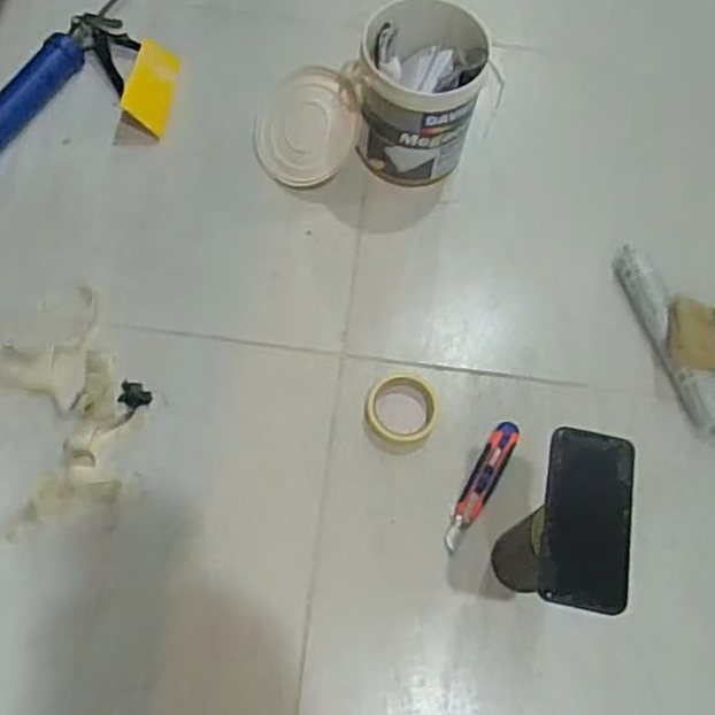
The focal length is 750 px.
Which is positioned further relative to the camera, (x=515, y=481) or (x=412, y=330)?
(x=412, y=330)

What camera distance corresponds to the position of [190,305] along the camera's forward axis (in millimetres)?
1036

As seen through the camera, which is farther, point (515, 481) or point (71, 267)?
point (71, 267)

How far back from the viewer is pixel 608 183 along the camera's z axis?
1.13 m

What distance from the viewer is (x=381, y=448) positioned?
98.6cm

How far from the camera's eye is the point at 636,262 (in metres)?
1.05

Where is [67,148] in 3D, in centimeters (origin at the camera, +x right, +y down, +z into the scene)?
(-44.5, -32.0, 114.2)

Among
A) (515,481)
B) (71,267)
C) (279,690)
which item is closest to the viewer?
(279,690)

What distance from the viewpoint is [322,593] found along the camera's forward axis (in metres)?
0.93

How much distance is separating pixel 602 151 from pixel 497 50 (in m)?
0.26

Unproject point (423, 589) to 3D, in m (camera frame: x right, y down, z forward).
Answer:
(0.083, 0.292, 0.940)

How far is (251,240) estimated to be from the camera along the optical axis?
1066mm

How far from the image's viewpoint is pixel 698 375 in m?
1.00

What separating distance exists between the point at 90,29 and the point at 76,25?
0.84 inches

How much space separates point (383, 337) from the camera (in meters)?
1.06

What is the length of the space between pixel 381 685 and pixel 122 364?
531 mm

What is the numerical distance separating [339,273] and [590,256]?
1.192 ft

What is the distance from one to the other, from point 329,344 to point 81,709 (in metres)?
0.53

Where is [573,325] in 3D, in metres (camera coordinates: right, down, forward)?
(0.309, -0.045, 1.071)

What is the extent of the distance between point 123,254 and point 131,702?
0.59 metres

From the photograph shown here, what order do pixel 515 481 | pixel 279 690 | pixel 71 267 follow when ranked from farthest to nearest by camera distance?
1. pixel 71 267
2. pixel 515 481
3. pixel 279 690

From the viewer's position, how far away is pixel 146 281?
1.05m

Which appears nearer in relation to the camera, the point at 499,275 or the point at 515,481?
the point at 515,481
